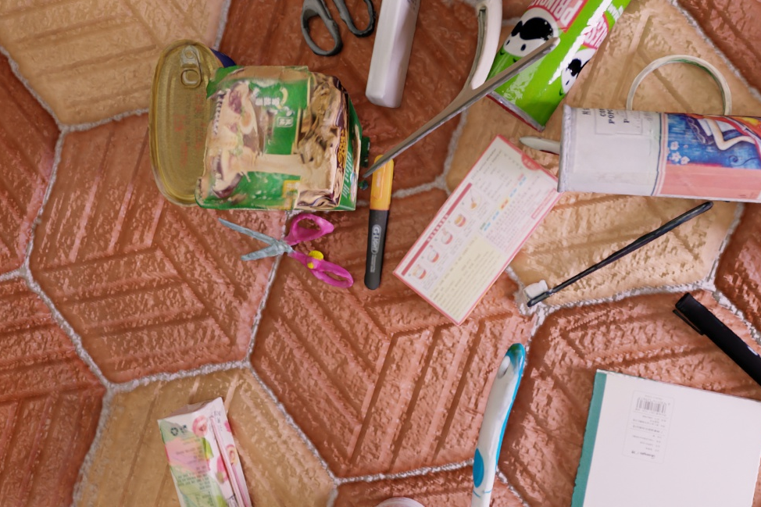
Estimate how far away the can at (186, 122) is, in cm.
65.6
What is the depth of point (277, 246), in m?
0.630
